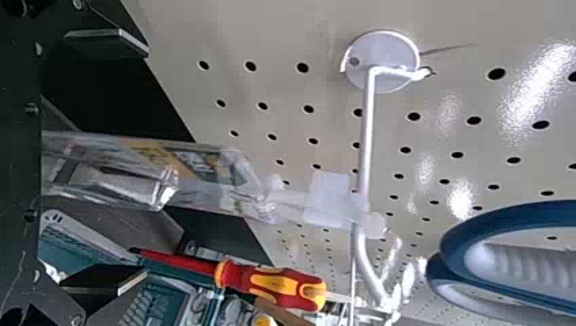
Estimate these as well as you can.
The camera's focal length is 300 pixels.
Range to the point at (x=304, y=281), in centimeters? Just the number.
24.9

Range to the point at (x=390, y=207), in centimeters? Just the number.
23.9

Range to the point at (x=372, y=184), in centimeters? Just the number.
22.0

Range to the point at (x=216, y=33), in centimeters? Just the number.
14.5

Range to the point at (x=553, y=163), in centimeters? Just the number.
15.9

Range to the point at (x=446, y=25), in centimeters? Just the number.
11.5

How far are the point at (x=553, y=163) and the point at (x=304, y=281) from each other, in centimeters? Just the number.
18.8

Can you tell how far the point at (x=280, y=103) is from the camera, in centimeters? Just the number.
17.5

